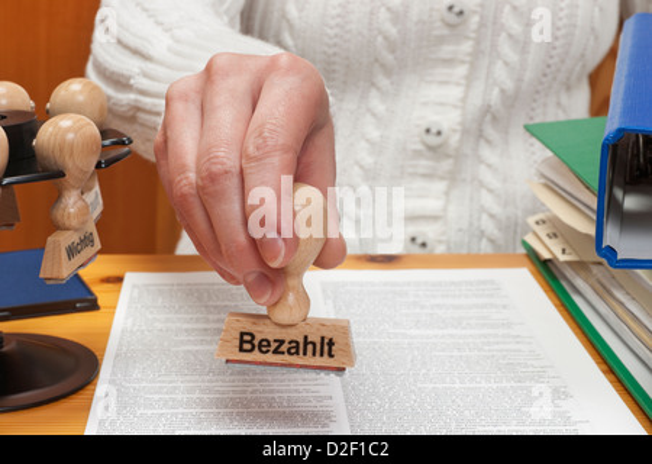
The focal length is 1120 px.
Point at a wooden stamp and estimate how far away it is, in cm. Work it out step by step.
Position in the image: (290, 319)
Endpoints: (277, 364), (325, 202)
Size in pixels = √((325 - 277)² + (364 - 202)²) = 169 px
Physical size ≈ 6.6 cm
Distance from the camera = focal length × physical size / size in pixels = 1120 × 6.6 / 169 = 43.7 cm
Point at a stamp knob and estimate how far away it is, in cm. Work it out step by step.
Position in the image: (303, 255)
Endpoints: (287, 324), (315, 189)
Size in pixels = √((315 - 287)² + (324 - 189)²) = 138 px
Physical size ≈ 5.3 cm
Distance from the camera = focal length × physical size / size in pixels = 1120 × 5.3 / 138 = 43.0 cm
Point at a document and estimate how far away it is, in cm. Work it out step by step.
Position in the image: (391, 379)
Endpoints: (105, 361), (596, 366)
Size in pixels = √((596 - 105)² + (366 - 361)²) = 491 px
Physical size ≈ 21.3 cm
Distance from the camera = focal length × physical size / size in pixels = 1120 × 21.3 / 491 = 48.6 cm
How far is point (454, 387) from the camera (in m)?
0.473
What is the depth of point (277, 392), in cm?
46.6
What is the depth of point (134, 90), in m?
0.609
